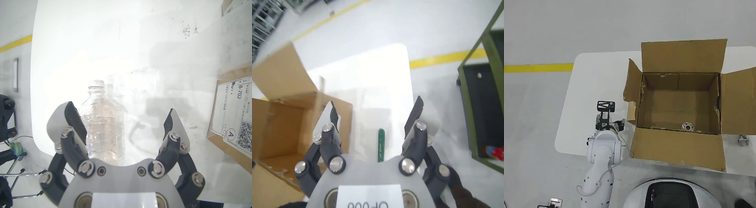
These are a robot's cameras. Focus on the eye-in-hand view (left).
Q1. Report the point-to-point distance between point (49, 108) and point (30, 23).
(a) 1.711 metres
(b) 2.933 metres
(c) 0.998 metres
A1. (a) 1.711 metres

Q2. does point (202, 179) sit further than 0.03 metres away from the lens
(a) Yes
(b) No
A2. (a) Yes

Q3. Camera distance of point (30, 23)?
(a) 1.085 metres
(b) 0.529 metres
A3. (a) 1.085 metres

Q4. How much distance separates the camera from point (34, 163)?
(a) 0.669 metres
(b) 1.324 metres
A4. (b) 1.324 metres

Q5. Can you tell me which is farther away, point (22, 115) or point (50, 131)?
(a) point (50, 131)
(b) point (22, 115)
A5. (b) point (22, 115)

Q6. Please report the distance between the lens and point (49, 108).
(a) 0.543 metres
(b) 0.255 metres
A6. (b) 0.255 metres

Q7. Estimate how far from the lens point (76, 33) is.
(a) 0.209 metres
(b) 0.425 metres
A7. (a) 0.209 metres

